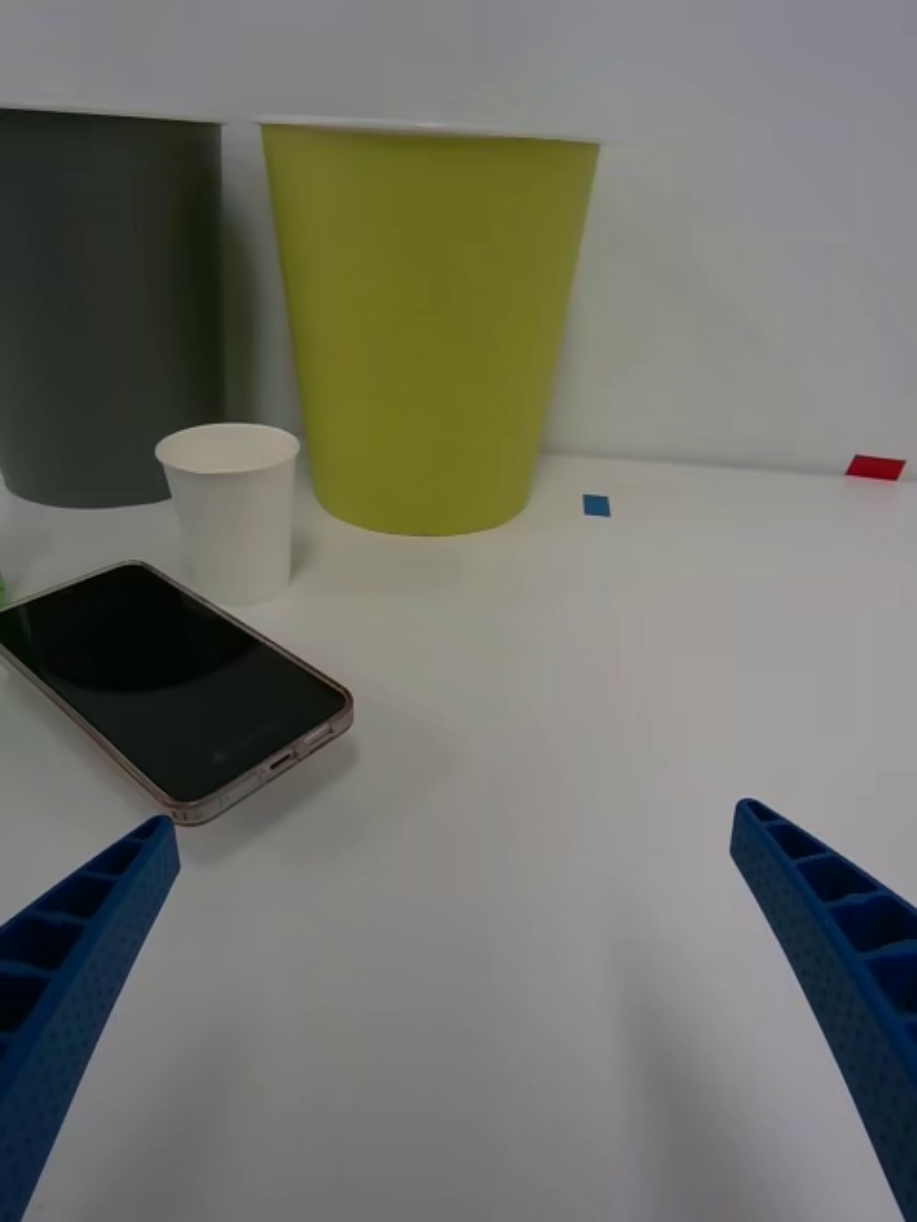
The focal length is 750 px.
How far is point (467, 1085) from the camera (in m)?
0.206
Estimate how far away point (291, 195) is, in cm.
40.2
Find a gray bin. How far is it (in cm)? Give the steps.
Position in the image: (94, 306)
Edges: (113, 117), (113, 506)
Size in the image = 506 - 117 = 389 px
Physical size ≈ 22.8 cm
Depth = focal length · physical size / size in the image = 750 · 22.8 / 389 = 44.0 cm
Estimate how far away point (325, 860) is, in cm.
26.9
